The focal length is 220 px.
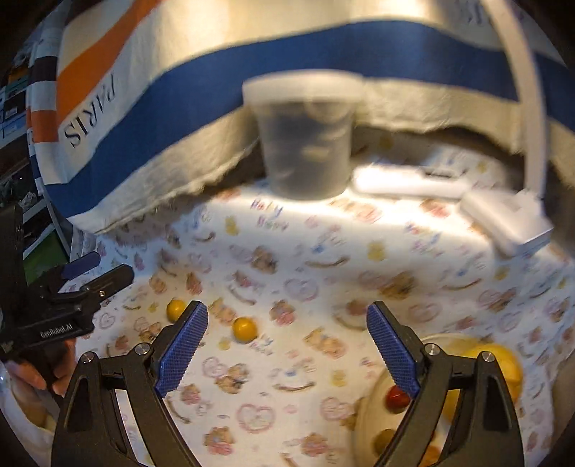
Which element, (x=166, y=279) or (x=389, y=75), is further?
(x=166, y=279)

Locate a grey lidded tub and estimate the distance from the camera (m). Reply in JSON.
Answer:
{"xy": [305, 140], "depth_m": 0.151}

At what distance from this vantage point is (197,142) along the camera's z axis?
155mm

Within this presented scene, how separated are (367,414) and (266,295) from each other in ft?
0.564

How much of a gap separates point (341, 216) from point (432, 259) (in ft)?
0.278

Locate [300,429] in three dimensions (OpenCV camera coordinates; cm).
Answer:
(1.3, 17.8, 15.4)

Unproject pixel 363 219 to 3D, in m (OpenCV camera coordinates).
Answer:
(0.062, -0.019, 0.174)

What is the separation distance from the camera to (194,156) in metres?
0.159

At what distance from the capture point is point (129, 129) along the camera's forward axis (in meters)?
0.146

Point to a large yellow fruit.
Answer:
[503, 366]

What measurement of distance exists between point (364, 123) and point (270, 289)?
195 millimetres

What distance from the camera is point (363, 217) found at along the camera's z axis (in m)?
0.176

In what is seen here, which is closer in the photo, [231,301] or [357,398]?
[357,398]

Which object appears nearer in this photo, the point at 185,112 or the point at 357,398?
the point at 185,112

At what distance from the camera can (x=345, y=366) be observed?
0.210 meters

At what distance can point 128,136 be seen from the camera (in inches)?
5.94

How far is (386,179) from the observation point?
198 millimetres

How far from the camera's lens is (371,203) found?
0.189m

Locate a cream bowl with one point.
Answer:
(363, 424)

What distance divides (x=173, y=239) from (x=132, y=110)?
0.529ft
